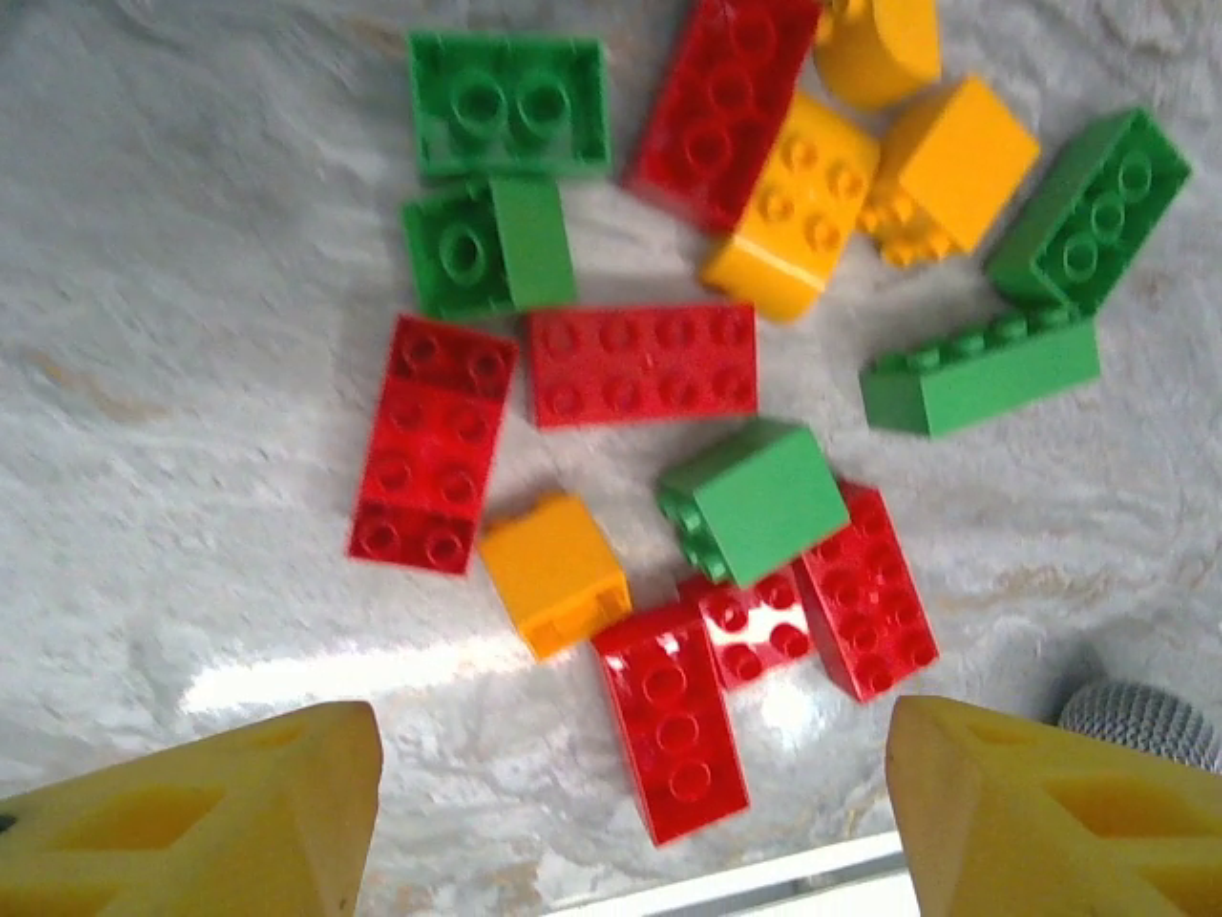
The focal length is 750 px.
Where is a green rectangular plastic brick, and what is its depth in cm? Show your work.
Position in the image: (506, 104)
Edge pixels: (414, 105), (606, 102)
Apparent size = √((606 - 414)² + (105 - 102)²) = 192 px
Real size ≈ 4.7 cm
Depth = focal length × real size / apparent size = 750 × 4.7 / 192 = 18.4 cm
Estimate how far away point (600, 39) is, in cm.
20.8
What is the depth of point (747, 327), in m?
0.209
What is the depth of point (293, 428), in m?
0.200
